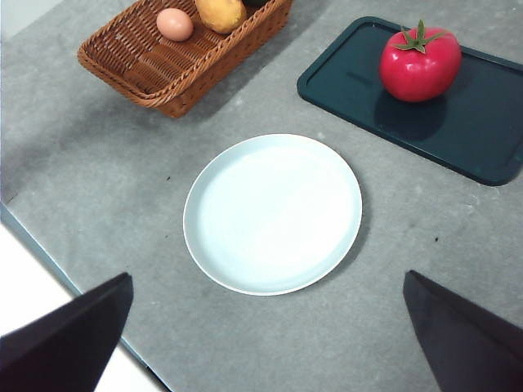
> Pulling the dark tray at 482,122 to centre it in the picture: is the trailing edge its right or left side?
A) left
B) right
B)
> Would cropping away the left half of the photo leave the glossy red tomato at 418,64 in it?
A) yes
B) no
A)
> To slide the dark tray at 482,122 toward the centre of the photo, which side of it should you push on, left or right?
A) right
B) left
A)
